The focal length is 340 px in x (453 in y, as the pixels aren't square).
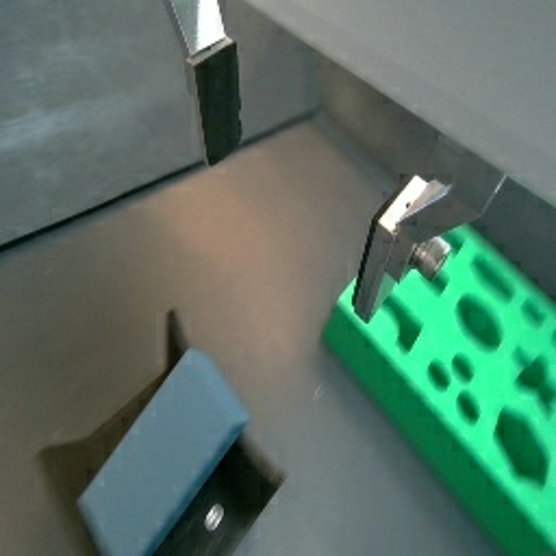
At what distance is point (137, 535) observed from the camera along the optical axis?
8.00 inches

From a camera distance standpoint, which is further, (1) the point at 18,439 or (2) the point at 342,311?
(2) the point at 342,311

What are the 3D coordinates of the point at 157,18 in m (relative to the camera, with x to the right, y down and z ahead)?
(-0.139, -0.237, 0.408)

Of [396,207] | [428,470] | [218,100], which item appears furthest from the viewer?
[428,470]

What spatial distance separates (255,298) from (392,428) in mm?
171

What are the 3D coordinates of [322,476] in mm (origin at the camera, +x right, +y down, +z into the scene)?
(45, 131, 296)

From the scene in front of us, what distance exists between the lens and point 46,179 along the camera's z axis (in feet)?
1.100

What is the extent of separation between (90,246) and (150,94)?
0.156 metres

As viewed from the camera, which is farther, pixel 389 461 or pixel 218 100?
pixel 389 461

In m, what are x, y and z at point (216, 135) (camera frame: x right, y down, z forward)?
(-0.026, -0.050, 0.157)

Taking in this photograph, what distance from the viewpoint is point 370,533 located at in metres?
0.283

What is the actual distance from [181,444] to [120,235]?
21.9cm

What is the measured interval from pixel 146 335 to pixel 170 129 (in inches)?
8.10

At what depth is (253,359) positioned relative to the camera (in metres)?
0.334

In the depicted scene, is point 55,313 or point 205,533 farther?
point 55,313

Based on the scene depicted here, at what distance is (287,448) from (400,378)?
11.4 cm

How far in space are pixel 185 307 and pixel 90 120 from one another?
0.184 meters

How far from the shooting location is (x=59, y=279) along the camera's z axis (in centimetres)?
32.1

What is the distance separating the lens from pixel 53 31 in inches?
13.33

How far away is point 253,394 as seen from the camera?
0.316m

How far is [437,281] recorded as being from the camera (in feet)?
1.305

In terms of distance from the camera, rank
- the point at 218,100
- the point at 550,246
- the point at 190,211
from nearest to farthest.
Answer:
the point at 218,100
the point at 190,211
the point at 550,246

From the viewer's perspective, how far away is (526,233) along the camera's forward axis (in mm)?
452
